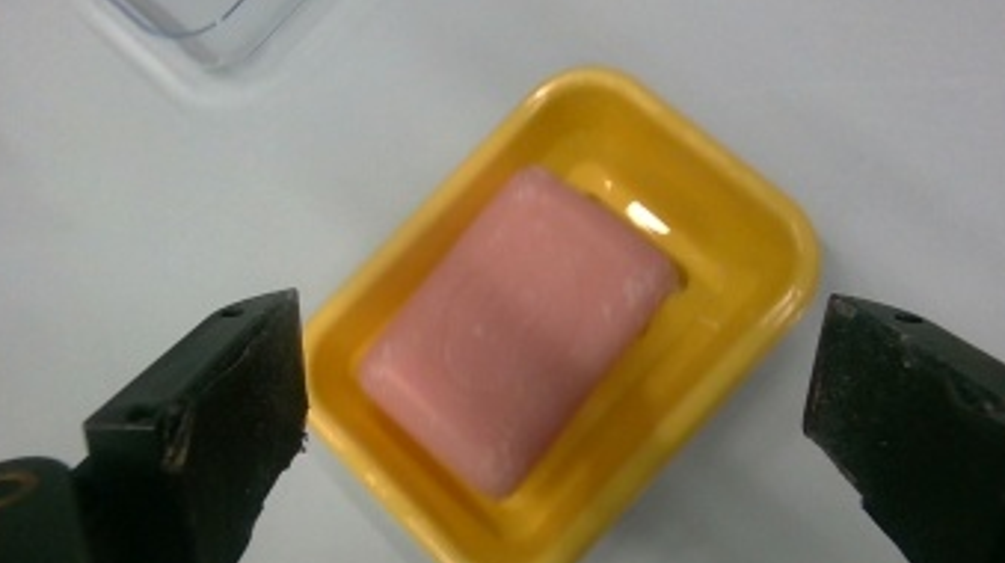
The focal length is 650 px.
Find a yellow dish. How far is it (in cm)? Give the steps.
Position in the image: (739, 247)
Opposite edges: (382, 502), (725, 150)
Apparent span = √((725 − 382)² + (502 − 150)²) = 491 px
Physical span ≈ 12.6 cm
Distance from the camera = focal length × physical span ÷ apparent span = 650 × 12.6 ÷ 491 = 16.7 cm
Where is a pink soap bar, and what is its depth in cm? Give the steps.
Position in the image: (517, 333)
Opposite edges: (421, 443), (609, 211)
Apparent span = √((609 − 421)² + (443 − 211)²) = 299 px
Physical span ≈ 7.6 cm
Distance from the camera = focal length × physical span ÷ apparent span = 650 × 7.6 ÷ 299 = 16.5 cm
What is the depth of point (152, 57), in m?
0.240
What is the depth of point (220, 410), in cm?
7.3
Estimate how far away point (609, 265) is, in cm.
16.0
